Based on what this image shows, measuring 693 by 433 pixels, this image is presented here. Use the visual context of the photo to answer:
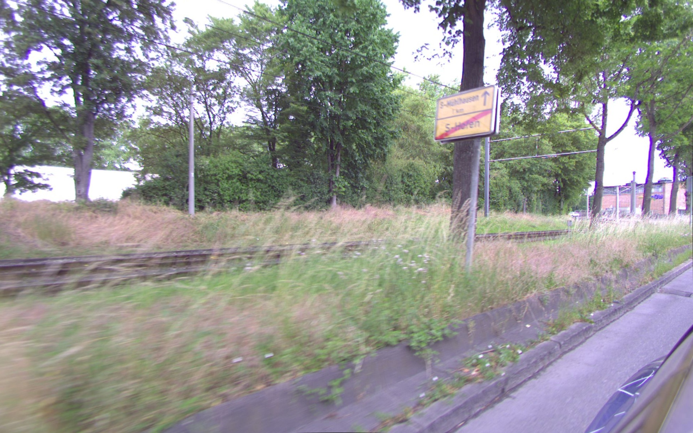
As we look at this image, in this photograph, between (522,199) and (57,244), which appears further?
(522,199)

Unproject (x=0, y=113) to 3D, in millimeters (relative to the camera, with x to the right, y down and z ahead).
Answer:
(-13660, -3821, 14331)

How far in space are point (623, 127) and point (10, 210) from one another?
21078mm

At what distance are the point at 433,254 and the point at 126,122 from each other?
17569 mm

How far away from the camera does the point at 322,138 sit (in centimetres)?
1982

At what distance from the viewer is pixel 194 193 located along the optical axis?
55.4 ft

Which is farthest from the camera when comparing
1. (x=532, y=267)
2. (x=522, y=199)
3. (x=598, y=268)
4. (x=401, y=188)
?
(x=522, y=199)

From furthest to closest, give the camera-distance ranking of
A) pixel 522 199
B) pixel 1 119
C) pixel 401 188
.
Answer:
pixel 522 199, pixel 401 188, pixel 1 119

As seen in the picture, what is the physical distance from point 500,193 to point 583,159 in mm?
17582

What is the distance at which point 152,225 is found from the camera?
14025 mm

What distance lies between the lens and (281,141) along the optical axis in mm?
20961

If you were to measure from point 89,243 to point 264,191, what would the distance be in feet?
28.5

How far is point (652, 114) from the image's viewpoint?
17638 mm

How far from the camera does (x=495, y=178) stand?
115ft

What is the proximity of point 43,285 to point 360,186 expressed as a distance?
1800 centimetres

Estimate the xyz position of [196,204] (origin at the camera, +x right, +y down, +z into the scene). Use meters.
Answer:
(-6.87, -0.37, 16.98)

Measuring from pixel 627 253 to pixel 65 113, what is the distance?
68.0ft

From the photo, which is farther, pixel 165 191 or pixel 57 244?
pixel 165 191

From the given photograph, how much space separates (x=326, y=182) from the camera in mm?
21003

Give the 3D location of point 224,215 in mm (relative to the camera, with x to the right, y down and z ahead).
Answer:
(-5485, 125, 16775)

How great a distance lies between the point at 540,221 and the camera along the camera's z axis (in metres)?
35.1

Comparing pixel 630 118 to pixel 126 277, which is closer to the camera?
pixel 126 277

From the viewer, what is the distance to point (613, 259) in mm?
6869
